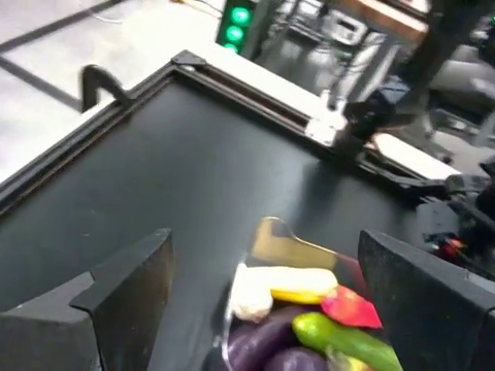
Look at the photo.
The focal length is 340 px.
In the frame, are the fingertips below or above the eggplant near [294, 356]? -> above
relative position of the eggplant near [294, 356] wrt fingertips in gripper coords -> right 42 millimeters, then down 208 millimeters, then forward 152 millimeters
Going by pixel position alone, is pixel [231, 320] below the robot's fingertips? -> yes
